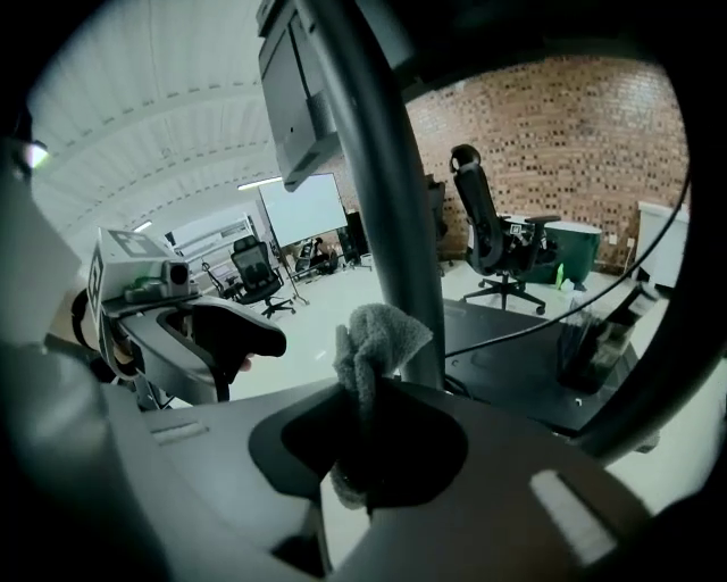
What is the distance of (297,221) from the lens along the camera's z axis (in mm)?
2221

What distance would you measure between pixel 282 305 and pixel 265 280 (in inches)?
16.55

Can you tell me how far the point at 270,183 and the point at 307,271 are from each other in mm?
1921

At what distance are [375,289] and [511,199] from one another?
2028 mm

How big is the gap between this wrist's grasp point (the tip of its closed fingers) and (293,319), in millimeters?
2063

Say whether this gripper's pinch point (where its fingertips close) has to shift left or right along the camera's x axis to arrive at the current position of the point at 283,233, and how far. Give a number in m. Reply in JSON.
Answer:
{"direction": "left", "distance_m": 1.072}

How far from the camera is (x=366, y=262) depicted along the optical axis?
10.610 ft

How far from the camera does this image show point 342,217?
264.4 cm

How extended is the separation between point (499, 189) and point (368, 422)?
8.215ft

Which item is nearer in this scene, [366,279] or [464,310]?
[464,310]

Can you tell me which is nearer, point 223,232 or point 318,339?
point 318,339

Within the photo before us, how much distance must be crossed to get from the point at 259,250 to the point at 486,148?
3.134 meters

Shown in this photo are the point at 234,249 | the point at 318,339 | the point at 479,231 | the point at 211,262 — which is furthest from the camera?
the point at 211,262

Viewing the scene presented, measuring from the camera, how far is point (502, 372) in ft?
0.608

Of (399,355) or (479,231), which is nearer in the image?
(399,355)

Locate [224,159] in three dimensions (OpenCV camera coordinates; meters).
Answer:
(-2.568, -2.390, 2.186)

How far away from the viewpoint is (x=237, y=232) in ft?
12.268

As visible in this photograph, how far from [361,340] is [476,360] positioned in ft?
0.733

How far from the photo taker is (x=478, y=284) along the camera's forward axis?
152.1 cm

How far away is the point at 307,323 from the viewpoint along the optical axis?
1832mm

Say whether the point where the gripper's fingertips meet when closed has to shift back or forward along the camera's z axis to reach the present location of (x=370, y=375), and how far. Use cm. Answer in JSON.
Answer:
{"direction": "back", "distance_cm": 2.0}

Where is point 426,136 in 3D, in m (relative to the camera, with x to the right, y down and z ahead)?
(0.860, -2.061, 1.794)

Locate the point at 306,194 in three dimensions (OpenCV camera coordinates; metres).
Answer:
(-0.821, -1.353, 2.223)

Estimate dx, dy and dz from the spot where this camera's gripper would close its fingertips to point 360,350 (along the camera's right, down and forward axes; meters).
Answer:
(0.006, -0.019, -0.016)

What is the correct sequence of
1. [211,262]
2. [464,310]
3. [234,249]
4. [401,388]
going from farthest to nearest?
[211,262], [234,249], [464,310], [401,388]

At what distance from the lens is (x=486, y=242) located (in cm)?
96.7

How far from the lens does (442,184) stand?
1.724 meters
